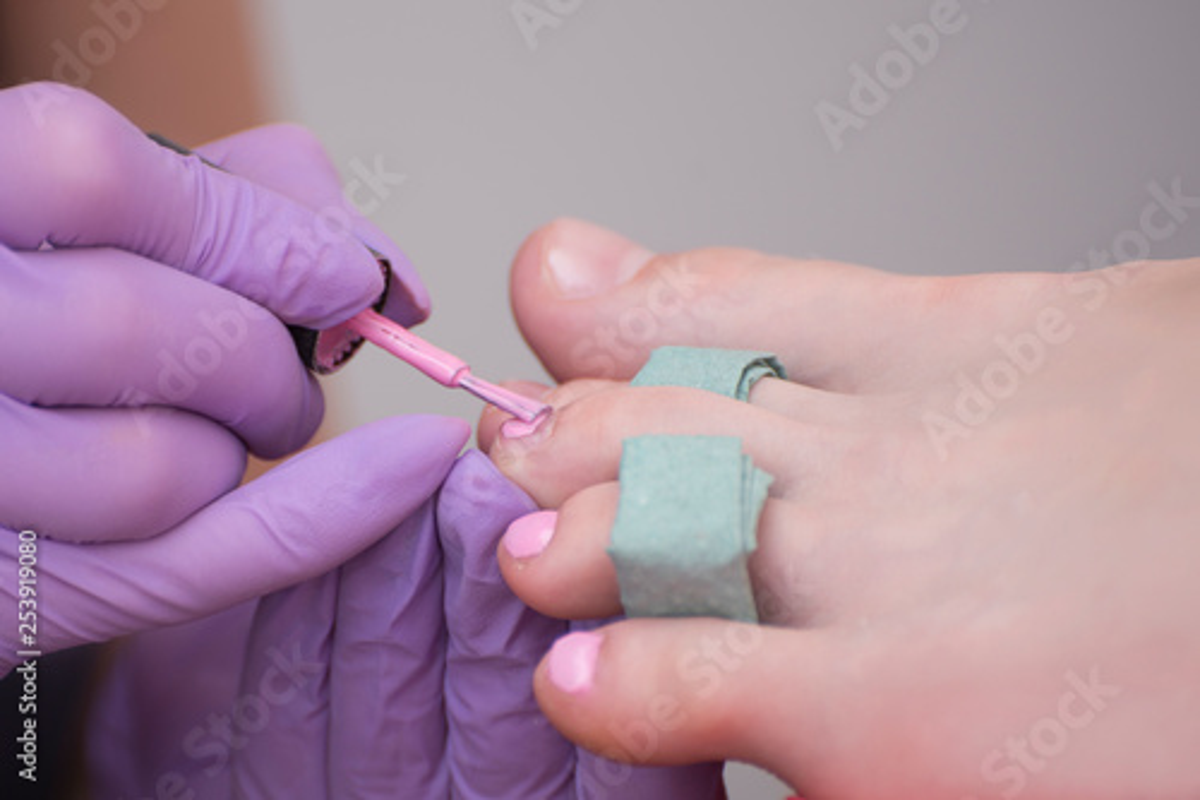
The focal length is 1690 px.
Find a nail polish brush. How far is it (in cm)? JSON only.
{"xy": [394, 342], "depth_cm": 23.4}
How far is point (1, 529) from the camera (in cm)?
20.9
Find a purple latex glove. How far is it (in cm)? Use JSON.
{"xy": [363, 683], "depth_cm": 22.9}
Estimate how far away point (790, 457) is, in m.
0.221
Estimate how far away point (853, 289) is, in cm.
24.4
